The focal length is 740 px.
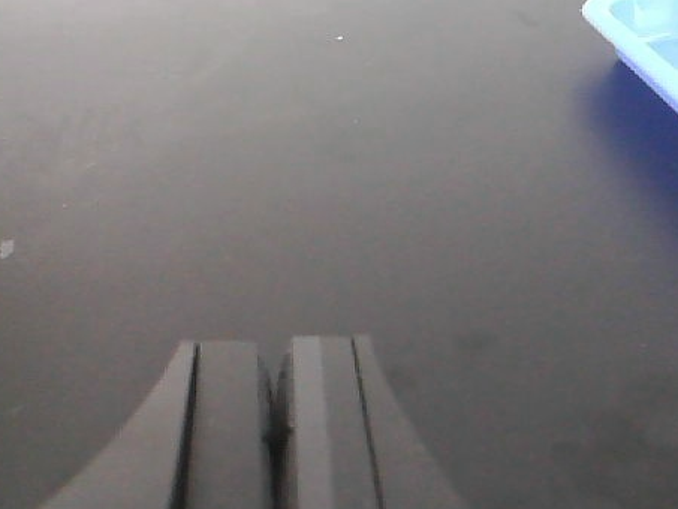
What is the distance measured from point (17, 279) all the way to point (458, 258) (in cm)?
20.5

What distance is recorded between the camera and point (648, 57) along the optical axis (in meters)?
0.387

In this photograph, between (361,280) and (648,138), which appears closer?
(361,280)

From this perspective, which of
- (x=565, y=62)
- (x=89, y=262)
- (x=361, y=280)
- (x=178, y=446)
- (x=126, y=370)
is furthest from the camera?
(x=565, y=62)

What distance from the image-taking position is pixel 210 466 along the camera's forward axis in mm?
87

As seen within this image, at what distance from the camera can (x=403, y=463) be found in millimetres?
86

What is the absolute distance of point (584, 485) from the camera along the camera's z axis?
0.795 ft

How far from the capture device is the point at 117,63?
51.5 centimetres

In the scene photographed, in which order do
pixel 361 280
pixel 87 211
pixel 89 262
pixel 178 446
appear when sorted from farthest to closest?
pixel 87 211 > pixel 89 262 > pixel 361 280 > pixel 178 446

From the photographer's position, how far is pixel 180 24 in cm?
55.8

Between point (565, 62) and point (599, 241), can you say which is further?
point (565, 62)

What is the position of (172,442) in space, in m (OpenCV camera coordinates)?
(-0.019, 0.022, 0.087)

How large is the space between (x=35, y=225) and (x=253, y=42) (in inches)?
8.83

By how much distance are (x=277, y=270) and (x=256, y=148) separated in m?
0.105

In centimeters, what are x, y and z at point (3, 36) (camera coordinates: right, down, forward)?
(-27.3, -17.8, 57.4)

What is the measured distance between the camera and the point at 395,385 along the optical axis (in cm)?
27.7

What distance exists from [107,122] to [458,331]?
0.271m

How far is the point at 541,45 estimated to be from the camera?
468 millimetres

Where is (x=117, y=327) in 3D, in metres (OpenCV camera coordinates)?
(-0.094, 0.031, 0.311)

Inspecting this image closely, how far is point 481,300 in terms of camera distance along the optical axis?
30.6 cm

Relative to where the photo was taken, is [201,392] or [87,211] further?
[87,211]

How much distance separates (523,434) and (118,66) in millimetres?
386

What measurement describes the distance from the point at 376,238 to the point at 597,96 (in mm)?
165
